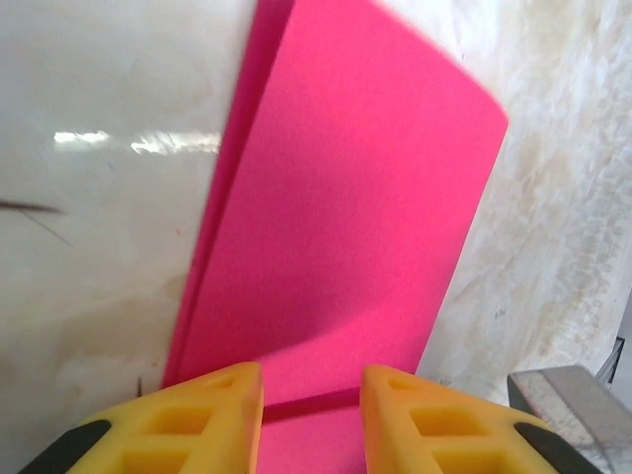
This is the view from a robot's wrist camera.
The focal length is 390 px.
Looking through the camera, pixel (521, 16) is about 14 centimeters away.
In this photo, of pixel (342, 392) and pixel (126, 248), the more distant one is pixel (342, 392).
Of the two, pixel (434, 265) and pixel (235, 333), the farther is pixel (434, 265).
